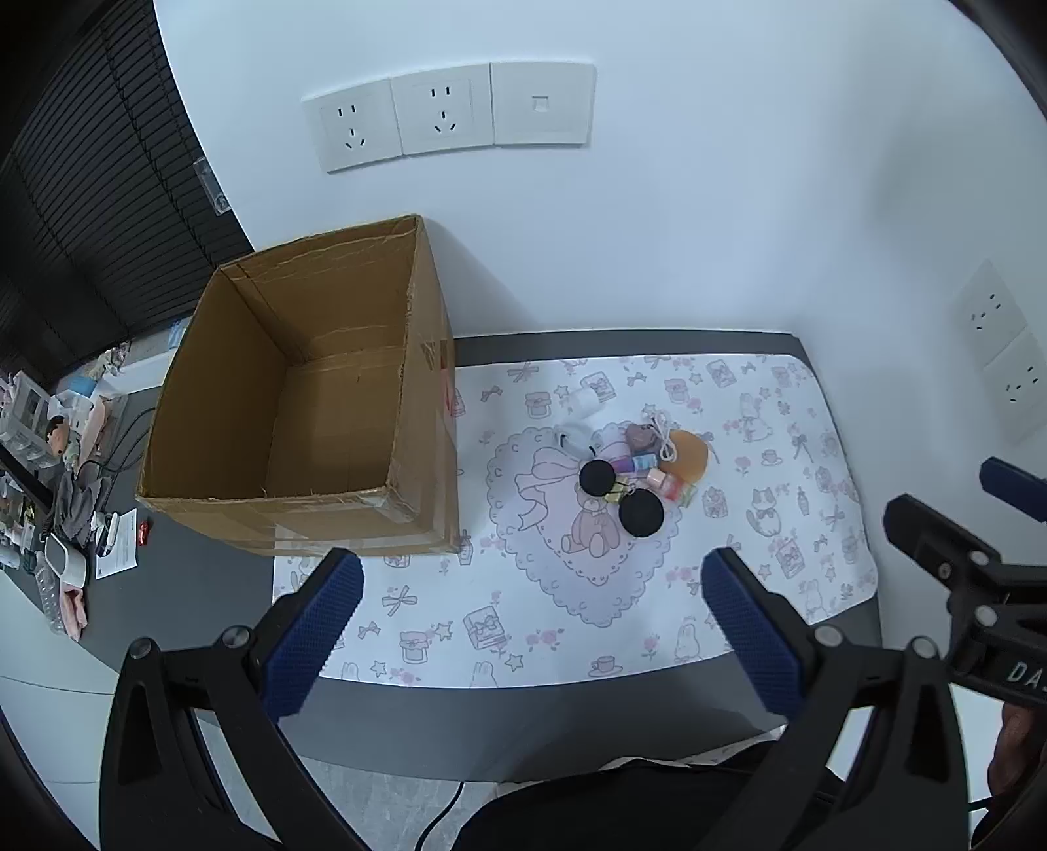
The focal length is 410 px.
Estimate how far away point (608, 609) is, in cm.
40.4
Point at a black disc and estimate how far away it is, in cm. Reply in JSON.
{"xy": [641, 512], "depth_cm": 44.1}
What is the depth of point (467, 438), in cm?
49.3
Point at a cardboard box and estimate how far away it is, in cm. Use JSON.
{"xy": [303, 427], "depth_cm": 48.6}
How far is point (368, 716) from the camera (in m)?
0.35
